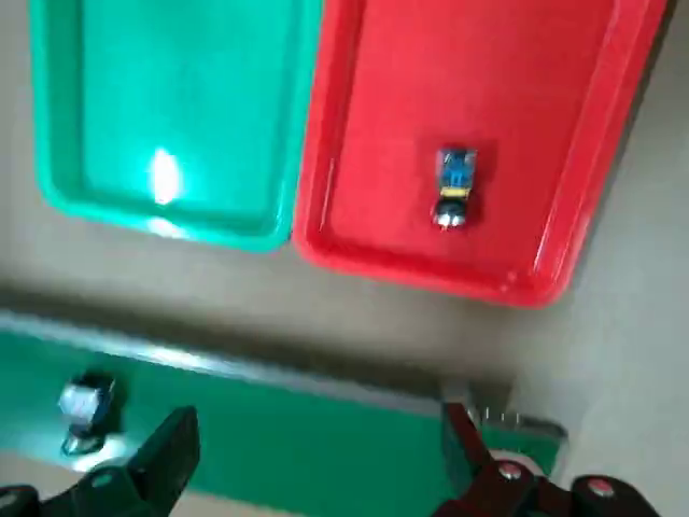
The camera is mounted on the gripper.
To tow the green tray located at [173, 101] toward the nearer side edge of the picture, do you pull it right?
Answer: No.
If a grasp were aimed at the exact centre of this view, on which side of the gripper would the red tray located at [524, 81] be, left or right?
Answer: Right.
